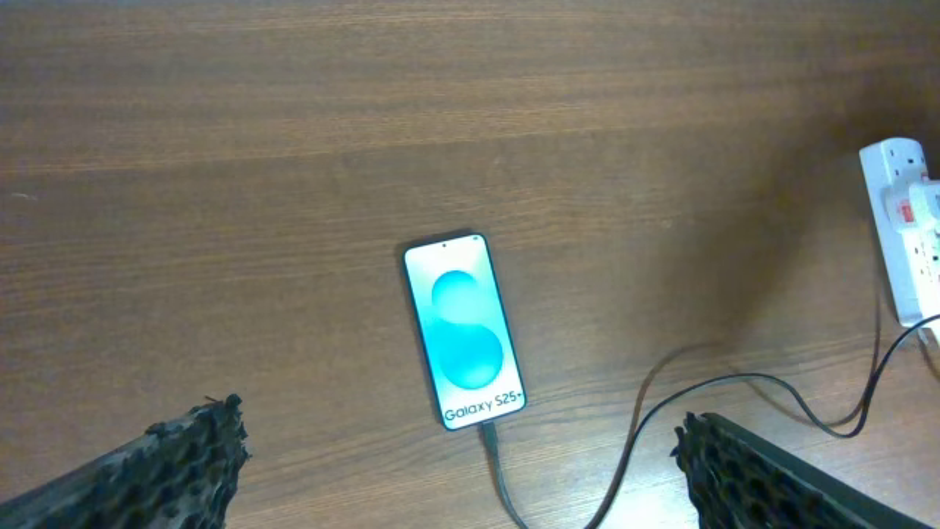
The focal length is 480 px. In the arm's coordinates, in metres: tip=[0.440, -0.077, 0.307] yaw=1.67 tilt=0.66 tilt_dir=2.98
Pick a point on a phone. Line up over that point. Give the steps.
Phone: at (448, 265)
Going straight down, the gripper lands at: (394, 371)
Error right in the image ≈ 0.043 m
Error up in the image ≈ 0.090 m
Image right, in the arm's axes = (cos(yaw), sin(yaw)) = (cos(1.67), sin(1.67)) = (-0.099, 0.995)
Image up, in the arm's axes = (-sin(yaw), cos(yaw)) = (-0.995, -0.099)
Move = error right × image right + error up × image up = 0.043 × (-0.099, 0.995) + 0.090 × (-0.995, -0.099) = (-0.094, 0.034) m
Target = tip + move = (0.440, -0.077) + (-0.094, 0.034) = (0.346, -0.043) m
Length of the move = √((-0.094)² + 0.034²) = 0.100 m
Lined up already (within 0.02 m)? 0.100 ≥ 0.02, so no
